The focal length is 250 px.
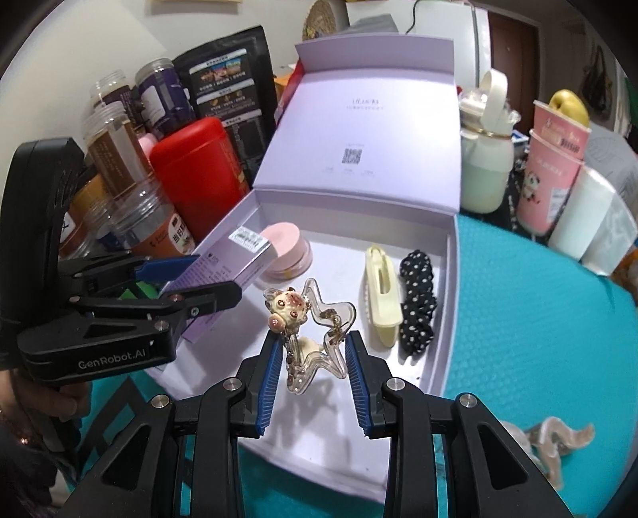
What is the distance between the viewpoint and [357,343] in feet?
0.34

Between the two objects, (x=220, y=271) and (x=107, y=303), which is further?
(x=220, y=271)

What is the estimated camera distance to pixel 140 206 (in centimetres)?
20.4

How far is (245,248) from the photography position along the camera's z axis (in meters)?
0.17

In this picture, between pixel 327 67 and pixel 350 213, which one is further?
pixel 327 67

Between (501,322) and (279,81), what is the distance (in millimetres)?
570

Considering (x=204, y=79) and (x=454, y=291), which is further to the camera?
(x=204, y=79)

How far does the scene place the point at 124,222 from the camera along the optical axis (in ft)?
0.66

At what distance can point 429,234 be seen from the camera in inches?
8.53

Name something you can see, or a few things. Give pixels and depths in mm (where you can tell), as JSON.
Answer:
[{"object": "black polka-dot scrunchie", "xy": [417, 299], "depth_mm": 175}, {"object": "pink round compact", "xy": [287, 248], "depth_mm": 220}, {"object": "cream hair clip", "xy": [382, 295], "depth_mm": 176}, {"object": "teal table", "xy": [538, 318]}]

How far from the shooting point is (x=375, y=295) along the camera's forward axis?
0.584ft

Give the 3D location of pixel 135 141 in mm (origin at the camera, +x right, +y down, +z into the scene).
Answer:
(-194, -142, 186)

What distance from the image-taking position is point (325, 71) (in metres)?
0.28

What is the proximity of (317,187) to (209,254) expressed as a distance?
5.05 inches

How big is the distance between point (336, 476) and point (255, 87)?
424 mm

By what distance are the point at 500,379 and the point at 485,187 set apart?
0.22m

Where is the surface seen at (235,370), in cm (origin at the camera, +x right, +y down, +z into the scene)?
(-6.6, 8.3, 18.8)

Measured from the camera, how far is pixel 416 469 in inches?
1.58
